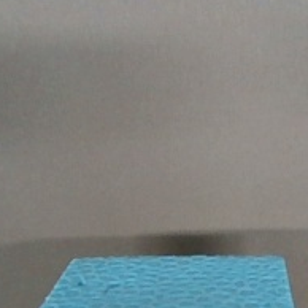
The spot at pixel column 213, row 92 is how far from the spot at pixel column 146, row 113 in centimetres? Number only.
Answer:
2.1
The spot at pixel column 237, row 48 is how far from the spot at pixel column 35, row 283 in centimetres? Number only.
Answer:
10.3
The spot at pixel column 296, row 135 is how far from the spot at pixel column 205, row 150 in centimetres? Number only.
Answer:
2.8
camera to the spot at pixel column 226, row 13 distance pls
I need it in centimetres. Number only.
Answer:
17.8
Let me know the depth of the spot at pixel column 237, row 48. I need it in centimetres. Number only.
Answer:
18.1
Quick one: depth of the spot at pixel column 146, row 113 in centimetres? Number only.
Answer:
18.9
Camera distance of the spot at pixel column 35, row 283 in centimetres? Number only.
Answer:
21.1
